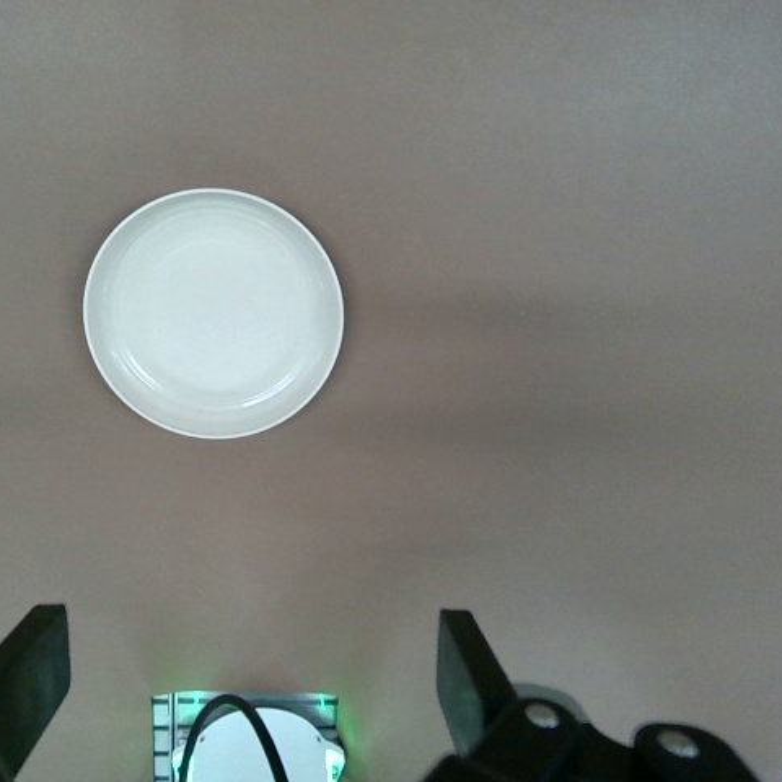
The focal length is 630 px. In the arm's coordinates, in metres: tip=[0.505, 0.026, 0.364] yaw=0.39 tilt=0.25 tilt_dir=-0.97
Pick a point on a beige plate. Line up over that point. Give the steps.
Beige plate: at (212, 315)
Spot straight below the gripper: (257, 310)
Offset right in the image ~ -0.037 m
Offset up in the image ~ -0.003 m
Image right, in the arm's axes = (cos(yaw), sin(yaw)) = (cos(0.39), sin(0.39)) = (0.925, 0.380)
Image up, in the arm's axes = (-sin(yaw), cos(yaw)) = (-0.380, 0.925)
Move = offset right * image right + offset up * image up = -0.037 * (0.925, 0.380) + (-0.003) * (-0.380, 0.925) = (-0.033, -0.017) m
New position = tip + move = (0.505, 0.026) + (-0.033, -0.017) = (0.472, 0.009) m
Distance to move = sqrt((-0.033)**2 + (-0.017)**2) = 0.037 m
Lined up to begin with (within 0.02 m)? 0.037 >= 0.02, so no
